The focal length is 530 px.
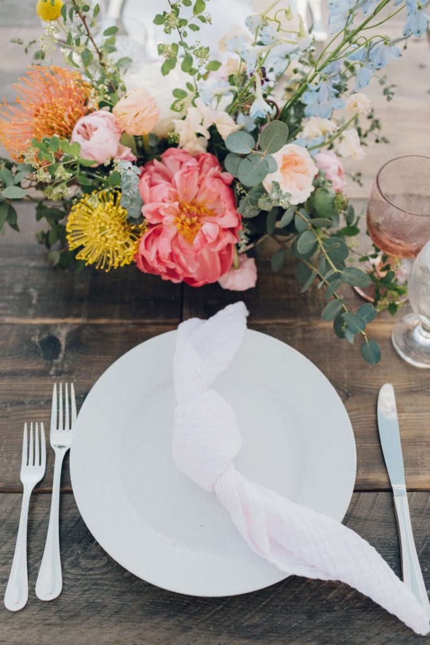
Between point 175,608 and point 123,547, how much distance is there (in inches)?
3.8

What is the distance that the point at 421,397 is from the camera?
75cm

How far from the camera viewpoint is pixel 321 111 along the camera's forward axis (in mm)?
640

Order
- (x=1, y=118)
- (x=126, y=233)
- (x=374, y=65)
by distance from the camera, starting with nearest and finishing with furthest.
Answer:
(x=374, y=65), (x=126, y=233), (x=1, y=118)

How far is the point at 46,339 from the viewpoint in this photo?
799 millimetres

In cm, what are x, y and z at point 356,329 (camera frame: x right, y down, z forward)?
(18, 1, 67)

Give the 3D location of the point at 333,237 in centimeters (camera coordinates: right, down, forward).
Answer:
(16, -11, 71)

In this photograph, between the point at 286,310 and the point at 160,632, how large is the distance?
1.51 ft

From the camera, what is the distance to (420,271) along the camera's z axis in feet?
2.17

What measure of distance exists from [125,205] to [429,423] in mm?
498

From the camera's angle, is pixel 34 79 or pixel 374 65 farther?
pixel 34 79

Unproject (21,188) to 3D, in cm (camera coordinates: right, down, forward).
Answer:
(-25, -17, 68)

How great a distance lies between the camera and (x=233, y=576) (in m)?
0.58

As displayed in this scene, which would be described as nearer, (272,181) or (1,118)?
(272,181)

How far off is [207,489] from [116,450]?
0.12m

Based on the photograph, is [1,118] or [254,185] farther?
[1,118]

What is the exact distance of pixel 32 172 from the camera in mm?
698

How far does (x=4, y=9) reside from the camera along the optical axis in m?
1.17

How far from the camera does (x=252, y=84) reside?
25.9 inches

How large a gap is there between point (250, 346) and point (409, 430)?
0.80 feet

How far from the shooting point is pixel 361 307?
2.21 ft

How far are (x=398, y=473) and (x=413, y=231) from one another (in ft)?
1.06

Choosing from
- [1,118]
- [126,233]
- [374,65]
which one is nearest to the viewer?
[374,65]
